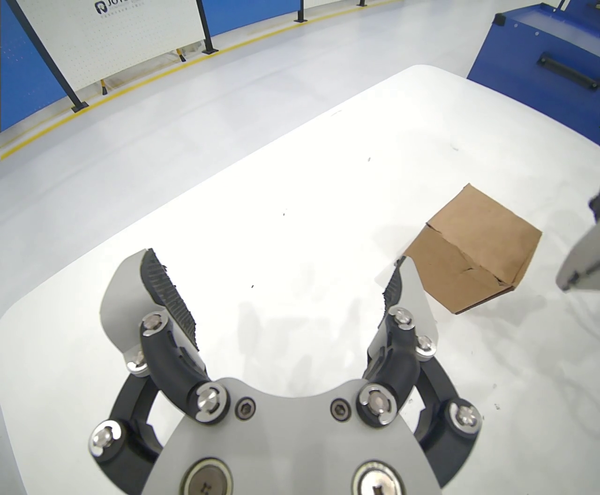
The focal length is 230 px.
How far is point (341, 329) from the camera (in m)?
0.23
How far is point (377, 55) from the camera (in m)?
2.14
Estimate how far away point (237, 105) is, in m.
1.70
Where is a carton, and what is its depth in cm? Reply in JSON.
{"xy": [474, 253], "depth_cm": 18.5}
